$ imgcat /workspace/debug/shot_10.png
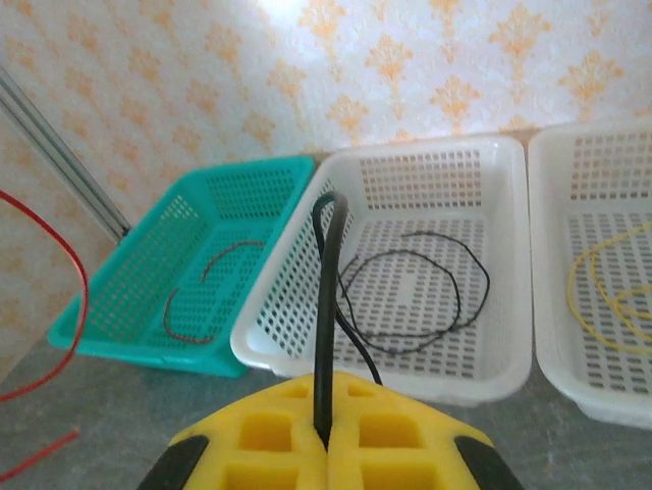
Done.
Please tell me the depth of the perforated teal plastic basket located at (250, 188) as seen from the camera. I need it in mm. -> 662
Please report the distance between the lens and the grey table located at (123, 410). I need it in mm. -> 492
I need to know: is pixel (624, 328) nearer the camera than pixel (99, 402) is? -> Yes.
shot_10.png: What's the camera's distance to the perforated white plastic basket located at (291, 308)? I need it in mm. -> 454
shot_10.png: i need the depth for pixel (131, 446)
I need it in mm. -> 451
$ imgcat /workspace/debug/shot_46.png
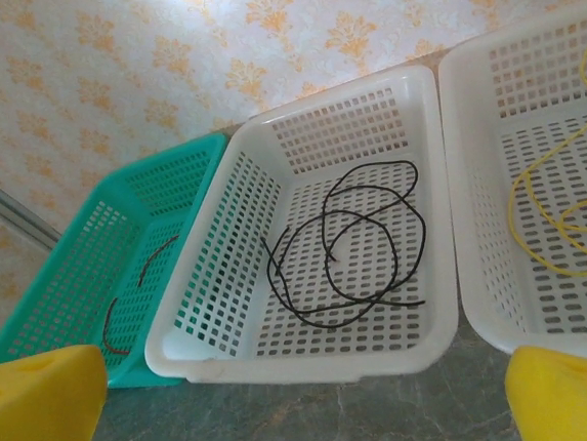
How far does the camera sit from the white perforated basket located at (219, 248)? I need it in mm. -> 445
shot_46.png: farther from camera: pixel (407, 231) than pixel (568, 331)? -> Yes.
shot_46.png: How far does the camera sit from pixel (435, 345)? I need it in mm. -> 237
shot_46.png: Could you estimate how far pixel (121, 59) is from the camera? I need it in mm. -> 513
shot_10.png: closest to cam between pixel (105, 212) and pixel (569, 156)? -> pixel (569, 156)
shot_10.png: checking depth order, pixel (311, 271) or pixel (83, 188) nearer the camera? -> pixel (311, 271)
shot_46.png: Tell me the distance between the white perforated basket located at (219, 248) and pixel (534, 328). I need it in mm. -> 308
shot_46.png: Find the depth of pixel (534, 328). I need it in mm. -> 307
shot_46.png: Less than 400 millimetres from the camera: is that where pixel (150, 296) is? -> No.
